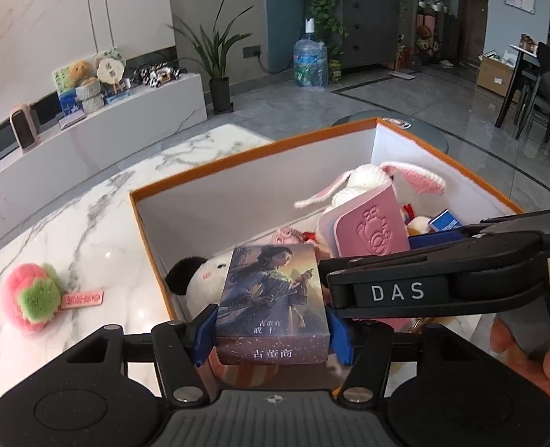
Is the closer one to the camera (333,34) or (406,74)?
(333,34)

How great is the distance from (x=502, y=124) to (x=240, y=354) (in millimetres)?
2714

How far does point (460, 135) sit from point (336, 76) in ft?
3.622

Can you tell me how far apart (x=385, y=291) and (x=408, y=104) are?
2.209 m

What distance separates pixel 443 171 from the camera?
0.873ft

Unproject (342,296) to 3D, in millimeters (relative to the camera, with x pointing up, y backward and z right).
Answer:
(-32, -124, 30)

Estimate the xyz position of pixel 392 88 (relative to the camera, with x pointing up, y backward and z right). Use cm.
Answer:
(117.5, -215.7, 100.7)

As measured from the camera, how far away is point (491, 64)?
2.457m

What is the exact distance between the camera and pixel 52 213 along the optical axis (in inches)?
15.93

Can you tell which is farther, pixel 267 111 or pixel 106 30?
pixel 267 111

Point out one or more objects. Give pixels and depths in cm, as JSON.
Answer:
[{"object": "orange box", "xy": [234, 156], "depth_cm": 25.5}, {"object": "panda plush", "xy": [195, 273], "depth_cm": 21.9}, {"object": "card box", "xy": [273, 292], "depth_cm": 14.2}, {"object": "marble table", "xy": [79, 222], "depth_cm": 38.1}]

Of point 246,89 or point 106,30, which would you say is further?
point 246,89

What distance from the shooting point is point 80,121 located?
1119 mm

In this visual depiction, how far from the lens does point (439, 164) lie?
26.7 cm

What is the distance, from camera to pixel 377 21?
2.169 meters

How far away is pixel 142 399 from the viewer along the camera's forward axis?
0.170ft

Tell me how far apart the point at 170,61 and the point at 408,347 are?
1900mm

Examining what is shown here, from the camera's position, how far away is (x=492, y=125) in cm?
173.0
